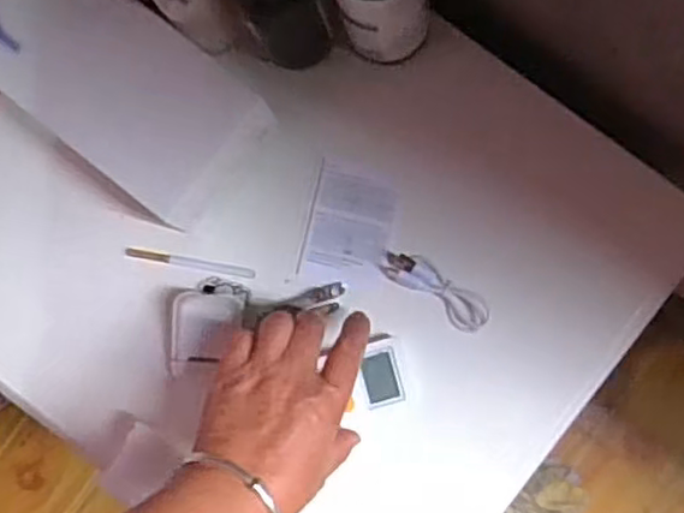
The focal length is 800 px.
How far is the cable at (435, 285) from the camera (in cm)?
51.6
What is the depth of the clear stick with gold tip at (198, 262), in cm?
53.8
